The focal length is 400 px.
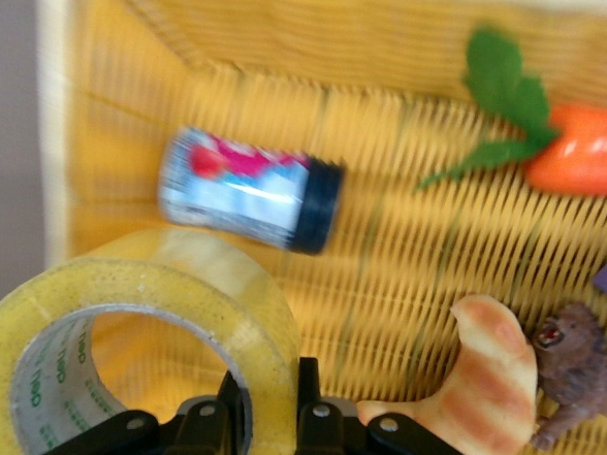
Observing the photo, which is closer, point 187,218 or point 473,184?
point 187,218

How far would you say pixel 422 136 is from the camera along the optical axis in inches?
8.42

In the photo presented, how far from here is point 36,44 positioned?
0.222m

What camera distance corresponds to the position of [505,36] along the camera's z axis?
159 millimetres

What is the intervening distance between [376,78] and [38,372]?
0.615 ft

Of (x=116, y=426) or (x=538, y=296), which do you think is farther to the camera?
(x=538, y=296)

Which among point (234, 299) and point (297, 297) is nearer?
point (234, 299)

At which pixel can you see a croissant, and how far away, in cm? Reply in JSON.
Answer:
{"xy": [481, 384], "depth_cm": 21.2}

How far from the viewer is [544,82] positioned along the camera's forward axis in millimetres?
180

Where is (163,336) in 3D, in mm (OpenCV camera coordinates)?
(-88, 69, 248)

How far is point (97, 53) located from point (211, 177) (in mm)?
70

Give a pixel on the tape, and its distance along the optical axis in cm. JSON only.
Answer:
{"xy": [167, 298], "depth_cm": 11.5}

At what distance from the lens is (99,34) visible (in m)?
0.168

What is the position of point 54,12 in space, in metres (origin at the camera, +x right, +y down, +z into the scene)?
(-0.097, -0.084, 0.156)

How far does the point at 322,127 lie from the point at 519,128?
0.318 ft

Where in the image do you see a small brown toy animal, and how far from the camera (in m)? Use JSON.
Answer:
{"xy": [584, 375], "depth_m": 0.205}

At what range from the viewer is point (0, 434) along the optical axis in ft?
0.397

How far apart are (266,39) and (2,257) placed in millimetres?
213

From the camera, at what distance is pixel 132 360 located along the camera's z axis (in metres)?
0.235

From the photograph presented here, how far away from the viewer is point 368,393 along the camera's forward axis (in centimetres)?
24.7
